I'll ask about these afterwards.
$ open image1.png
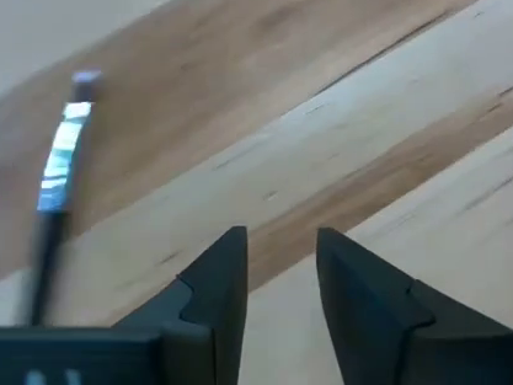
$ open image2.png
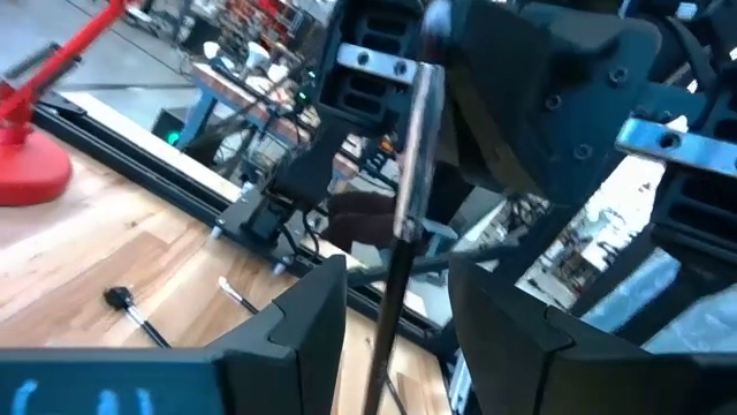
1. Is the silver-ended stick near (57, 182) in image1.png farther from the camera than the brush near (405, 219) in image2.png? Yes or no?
Yes.
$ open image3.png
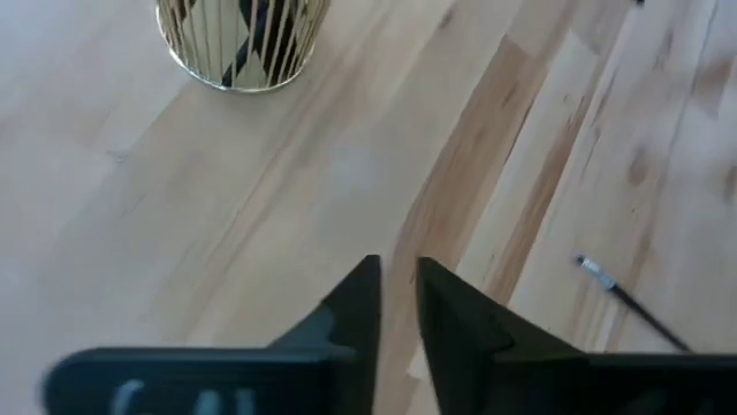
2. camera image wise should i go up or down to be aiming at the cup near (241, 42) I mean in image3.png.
Up.
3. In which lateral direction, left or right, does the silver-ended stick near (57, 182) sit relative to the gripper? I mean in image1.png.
Left.
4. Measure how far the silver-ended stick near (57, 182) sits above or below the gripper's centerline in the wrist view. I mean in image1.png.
Up 1.6 centimetres.
